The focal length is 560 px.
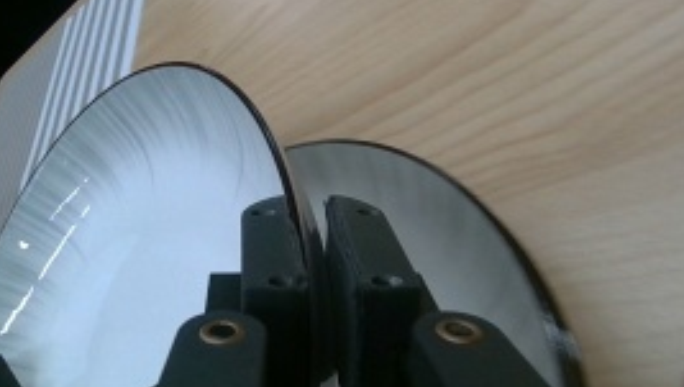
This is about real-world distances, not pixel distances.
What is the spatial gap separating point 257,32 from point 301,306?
26.9 centimetres

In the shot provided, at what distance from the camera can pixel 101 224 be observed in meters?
0.194

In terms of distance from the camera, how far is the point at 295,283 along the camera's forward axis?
0.079 m

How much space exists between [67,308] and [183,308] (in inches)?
2.39

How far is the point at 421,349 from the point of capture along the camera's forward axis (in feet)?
0.228

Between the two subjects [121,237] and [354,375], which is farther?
[121,237]

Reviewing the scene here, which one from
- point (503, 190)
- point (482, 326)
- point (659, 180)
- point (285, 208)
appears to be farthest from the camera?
point (503, 190)

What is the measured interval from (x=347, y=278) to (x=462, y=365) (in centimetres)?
2.1

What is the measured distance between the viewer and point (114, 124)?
187 mm

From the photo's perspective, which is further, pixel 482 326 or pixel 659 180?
pixel 659 180

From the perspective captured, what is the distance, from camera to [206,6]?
376mm

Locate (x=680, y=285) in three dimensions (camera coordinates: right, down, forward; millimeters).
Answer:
(82, 23, 149)

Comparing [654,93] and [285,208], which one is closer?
[285,208]

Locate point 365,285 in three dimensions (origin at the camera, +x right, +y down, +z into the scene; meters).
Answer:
(0.003, 0.012, 0.076)

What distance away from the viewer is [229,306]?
0.084m

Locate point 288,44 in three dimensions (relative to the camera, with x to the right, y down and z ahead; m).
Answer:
(-0.029, -0.078, 0.295)

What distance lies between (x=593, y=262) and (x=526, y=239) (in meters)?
0.020

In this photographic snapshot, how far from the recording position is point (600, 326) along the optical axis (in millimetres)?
155

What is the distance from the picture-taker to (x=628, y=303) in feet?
0.503

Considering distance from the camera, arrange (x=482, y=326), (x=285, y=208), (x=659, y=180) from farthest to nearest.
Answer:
1. (x=659, y=180)
2. (x=285, y=208)
3. (x=482, y=326)

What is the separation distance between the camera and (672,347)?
0.144 m

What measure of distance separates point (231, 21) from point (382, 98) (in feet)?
0.498

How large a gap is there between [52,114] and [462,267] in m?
0.441
